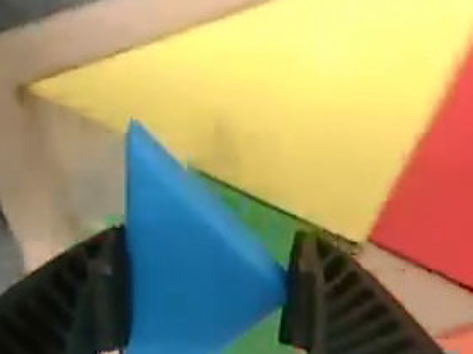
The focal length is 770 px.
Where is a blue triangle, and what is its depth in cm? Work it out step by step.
Position in the image: (208, 281)
Edges: (132, 271), (283, 272)
Span in pixels = √((283 − 132)² + (272 − 271)²) = 151 px
Real span ≈ 2.4 cm
Depth = focal length × real span / span in pixels = 770 × 2.4 / 151 = 12.2 cm
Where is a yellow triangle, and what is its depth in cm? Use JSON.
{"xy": [302, 97], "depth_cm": 14.5}
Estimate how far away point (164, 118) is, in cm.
14.4
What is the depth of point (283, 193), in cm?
14.8
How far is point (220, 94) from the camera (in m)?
0.144
